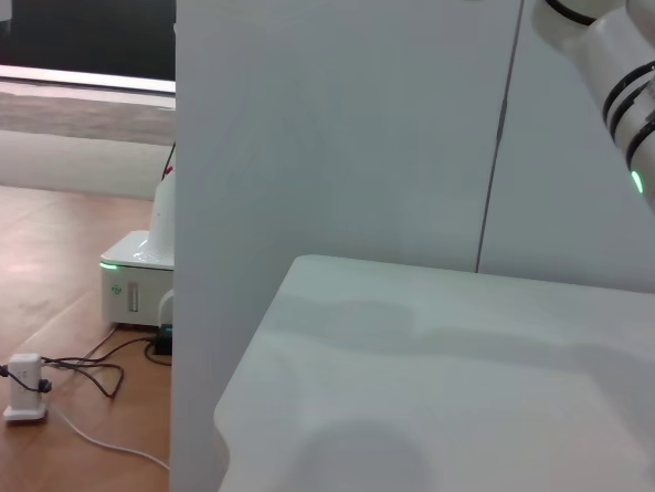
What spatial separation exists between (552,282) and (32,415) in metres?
1.34

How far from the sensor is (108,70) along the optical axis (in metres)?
5.77

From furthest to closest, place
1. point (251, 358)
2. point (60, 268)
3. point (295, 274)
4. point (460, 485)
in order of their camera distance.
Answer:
point (60, 268) > point (295, 274) > point (251, 358) > point (460, 485)

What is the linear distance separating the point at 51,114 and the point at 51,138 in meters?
0.64

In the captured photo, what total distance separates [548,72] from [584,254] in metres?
0.23

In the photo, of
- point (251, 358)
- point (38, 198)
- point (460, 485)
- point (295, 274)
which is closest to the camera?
point (460, 485)

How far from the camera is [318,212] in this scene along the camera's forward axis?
83.1 centimetres

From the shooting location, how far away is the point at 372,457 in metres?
0.43

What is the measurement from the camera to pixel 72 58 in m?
5.75

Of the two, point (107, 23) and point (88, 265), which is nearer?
point (88, 265)

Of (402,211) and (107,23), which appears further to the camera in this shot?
(107,23)

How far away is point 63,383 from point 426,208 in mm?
1405

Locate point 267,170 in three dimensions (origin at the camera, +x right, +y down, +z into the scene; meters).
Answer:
(-0.073, -0.092, 0.822)

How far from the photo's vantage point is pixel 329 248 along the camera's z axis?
84.4 centimetres

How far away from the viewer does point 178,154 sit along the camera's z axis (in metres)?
0.84

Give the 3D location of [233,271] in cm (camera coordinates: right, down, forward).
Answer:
(-12.2, 3.3, 87.5)

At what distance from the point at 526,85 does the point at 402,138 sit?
15.0cm

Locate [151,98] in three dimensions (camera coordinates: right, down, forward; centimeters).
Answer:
(-153.7, -128.9, 593.1)

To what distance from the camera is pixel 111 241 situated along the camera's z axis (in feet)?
9.85

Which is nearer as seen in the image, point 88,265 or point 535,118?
point 535,118

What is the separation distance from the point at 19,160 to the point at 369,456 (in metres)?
4.05

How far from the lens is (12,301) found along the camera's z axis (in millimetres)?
2310

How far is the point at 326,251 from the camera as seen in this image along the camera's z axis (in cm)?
84.5
